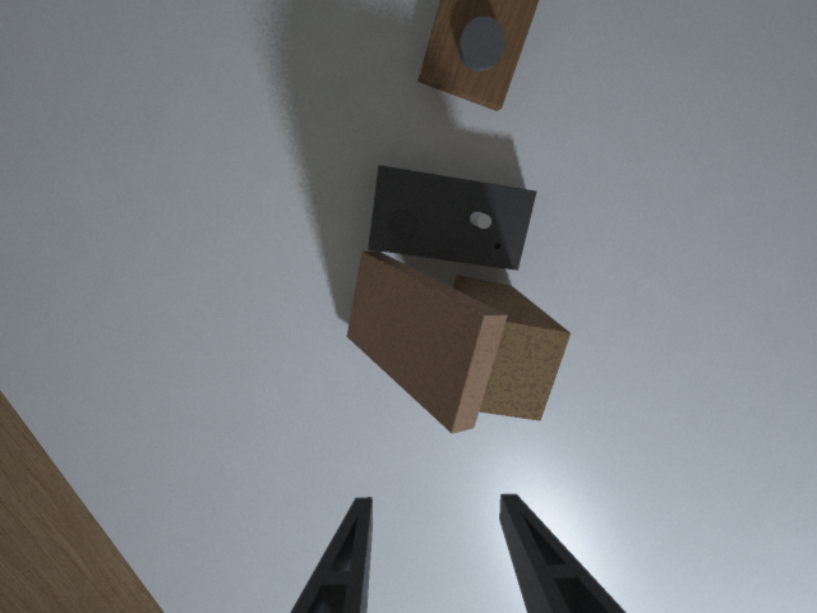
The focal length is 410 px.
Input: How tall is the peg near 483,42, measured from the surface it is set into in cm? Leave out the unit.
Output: 0.9
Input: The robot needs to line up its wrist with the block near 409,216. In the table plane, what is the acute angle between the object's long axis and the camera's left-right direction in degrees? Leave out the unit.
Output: 9
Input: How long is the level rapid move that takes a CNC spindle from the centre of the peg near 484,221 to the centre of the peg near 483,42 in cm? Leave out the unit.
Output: 12.4
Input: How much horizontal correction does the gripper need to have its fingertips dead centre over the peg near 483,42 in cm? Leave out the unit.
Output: 18.9
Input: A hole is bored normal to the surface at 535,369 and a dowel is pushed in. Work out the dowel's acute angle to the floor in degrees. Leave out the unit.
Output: 90
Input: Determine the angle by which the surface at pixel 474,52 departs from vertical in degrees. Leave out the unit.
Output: 90
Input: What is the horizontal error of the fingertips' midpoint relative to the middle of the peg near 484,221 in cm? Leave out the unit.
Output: 8.5
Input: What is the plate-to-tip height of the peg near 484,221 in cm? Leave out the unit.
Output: 2.5
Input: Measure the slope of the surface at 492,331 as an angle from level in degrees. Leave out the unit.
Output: 30
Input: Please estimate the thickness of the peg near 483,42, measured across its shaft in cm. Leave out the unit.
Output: 3.3
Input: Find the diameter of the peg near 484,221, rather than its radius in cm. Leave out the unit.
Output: 1.1
